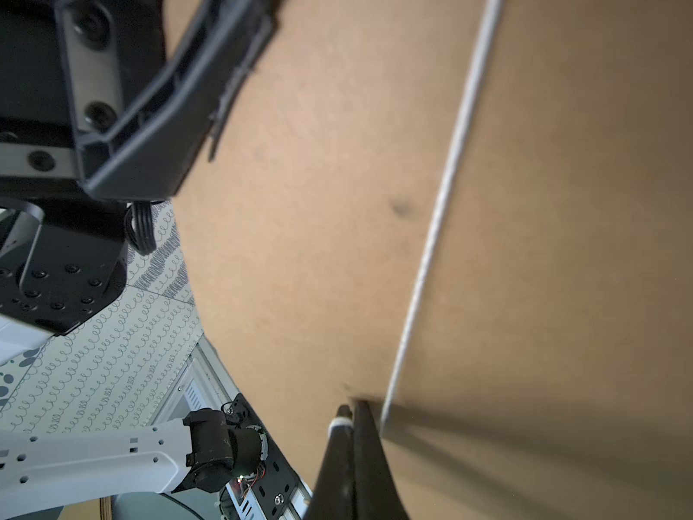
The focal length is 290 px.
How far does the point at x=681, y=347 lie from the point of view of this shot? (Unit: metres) About 0.041 m.
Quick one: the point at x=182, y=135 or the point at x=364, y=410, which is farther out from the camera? The point at x=364, y=410, by depth.
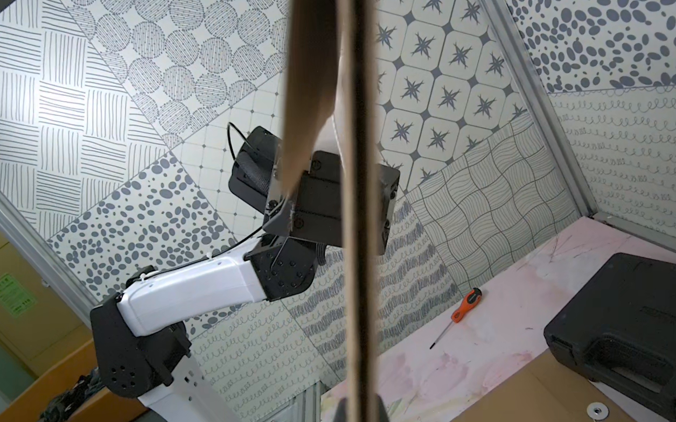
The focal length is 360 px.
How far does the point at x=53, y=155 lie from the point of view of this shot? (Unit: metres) About 0.730 m.
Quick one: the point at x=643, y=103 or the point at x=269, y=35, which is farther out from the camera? The point at x=269, y=35, by depth.
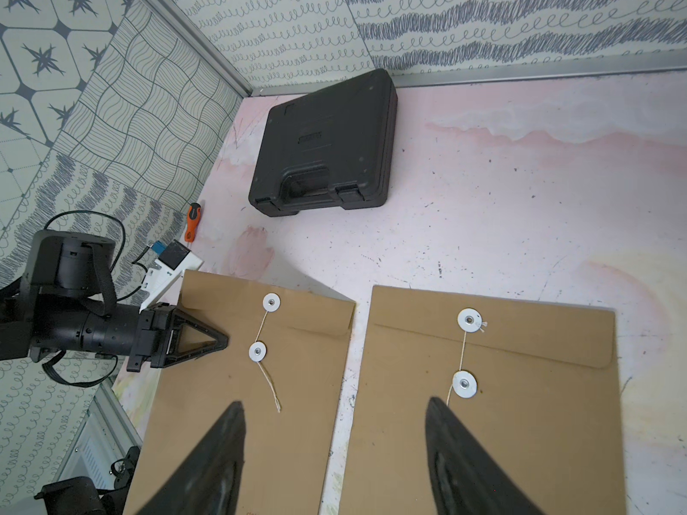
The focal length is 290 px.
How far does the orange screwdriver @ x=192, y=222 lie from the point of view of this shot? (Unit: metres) About 0.627 m.
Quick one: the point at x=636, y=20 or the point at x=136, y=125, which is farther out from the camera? The point at x=136, y=125, by depth.
